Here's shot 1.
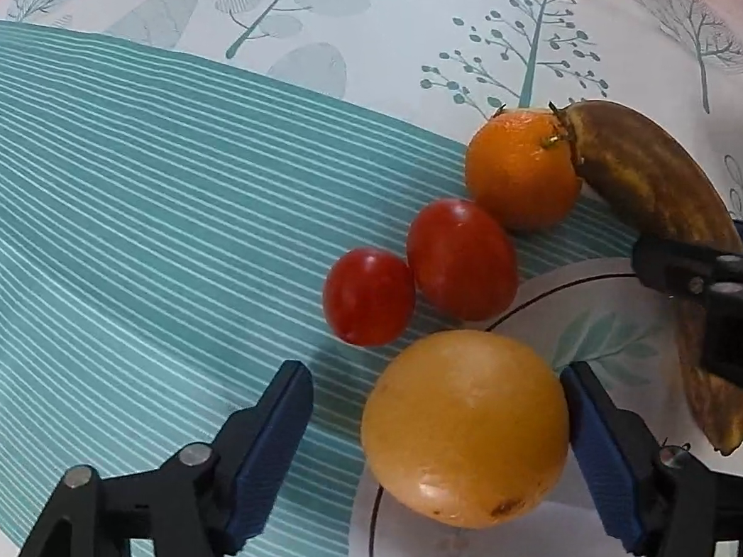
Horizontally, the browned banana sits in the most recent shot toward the right.
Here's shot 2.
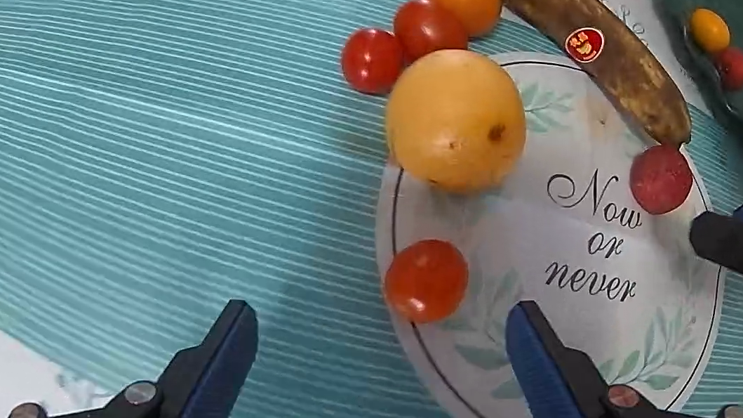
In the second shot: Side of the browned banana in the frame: right.
